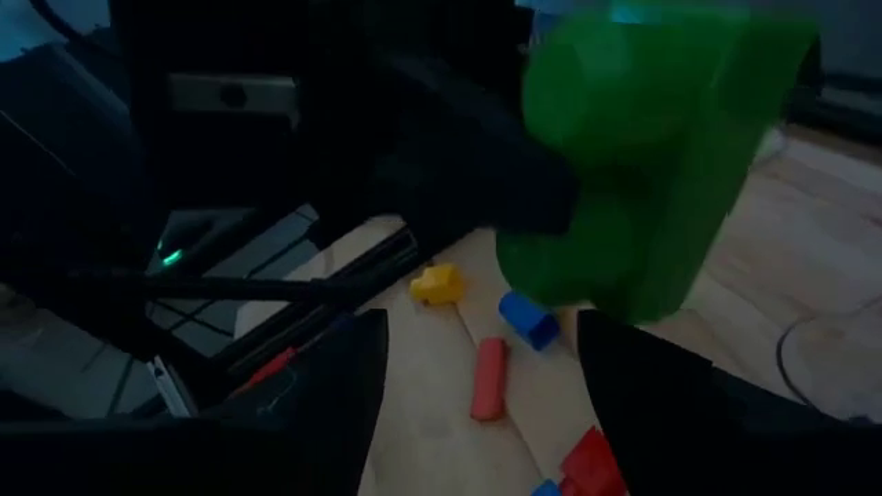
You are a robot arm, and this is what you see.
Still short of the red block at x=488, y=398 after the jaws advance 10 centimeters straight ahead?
Yes.
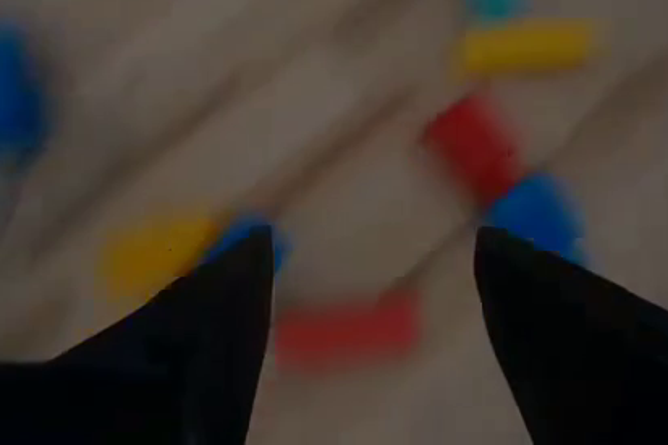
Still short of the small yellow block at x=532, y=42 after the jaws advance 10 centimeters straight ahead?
Yes.
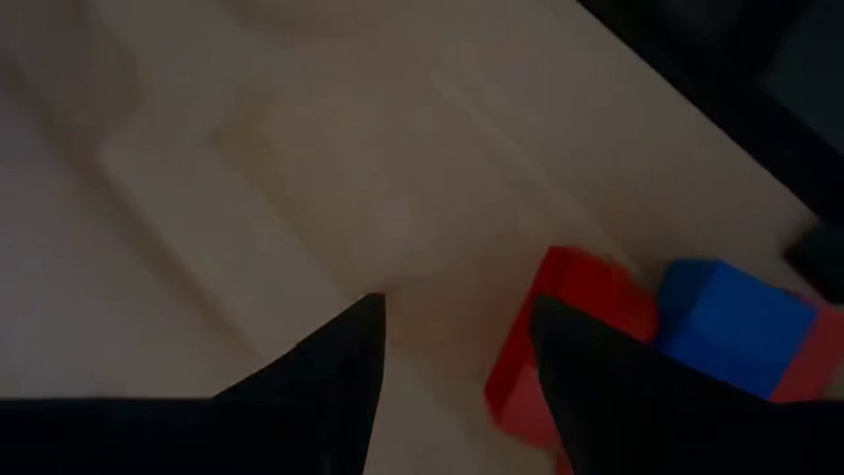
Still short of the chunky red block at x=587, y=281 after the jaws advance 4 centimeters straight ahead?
No.
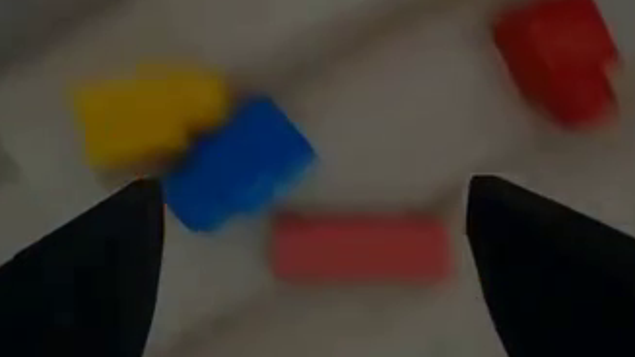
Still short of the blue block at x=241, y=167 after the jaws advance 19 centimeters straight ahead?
No.
